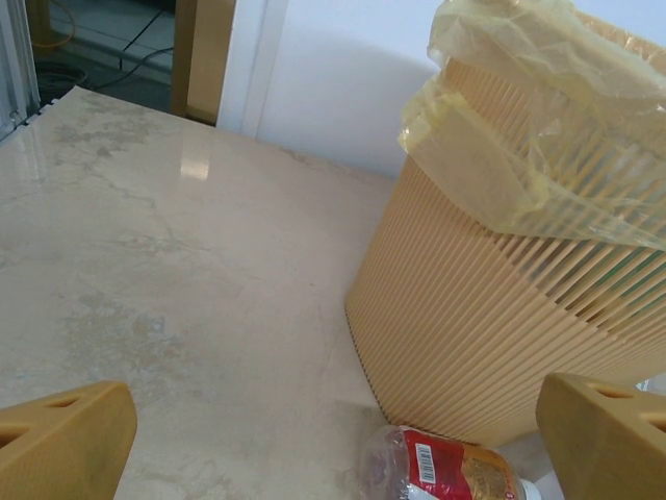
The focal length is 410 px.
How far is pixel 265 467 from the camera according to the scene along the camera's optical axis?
0.295 metres

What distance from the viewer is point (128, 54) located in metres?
2.151

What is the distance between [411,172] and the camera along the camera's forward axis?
1.001 ft

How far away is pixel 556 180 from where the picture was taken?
0.180 m

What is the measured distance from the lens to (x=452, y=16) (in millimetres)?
206

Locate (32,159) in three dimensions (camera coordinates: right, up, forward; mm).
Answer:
(-321, 95, 434)

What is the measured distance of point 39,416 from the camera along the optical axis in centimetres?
7.4

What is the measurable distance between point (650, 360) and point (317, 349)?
0.249m

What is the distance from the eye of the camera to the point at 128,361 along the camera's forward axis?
1.041ft

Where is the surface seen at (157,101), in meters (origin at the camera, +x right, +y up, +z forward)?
(-0.873, 0.743, 2.055)

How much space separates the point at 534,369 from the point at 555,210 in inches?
4.21

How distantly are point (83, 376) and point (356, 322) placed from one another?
0.232 meters

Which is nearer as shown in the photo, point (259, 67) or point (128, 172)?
point (128, 172)

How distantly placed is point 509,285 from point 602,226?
6.3cm

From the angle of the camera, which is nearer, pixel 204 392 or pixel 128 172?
pixel 204 392

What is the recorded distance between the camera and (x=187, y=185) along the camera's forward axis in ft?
1.592

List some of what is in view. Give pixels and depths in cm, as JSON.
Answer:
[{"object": "red-labelled bottle", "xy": [442, 469], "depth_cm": 27.3}, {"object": "ribbed bin", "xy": [489, 313], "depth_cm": 23.8}]

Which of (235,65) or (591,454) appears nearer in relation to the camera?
(591,454)
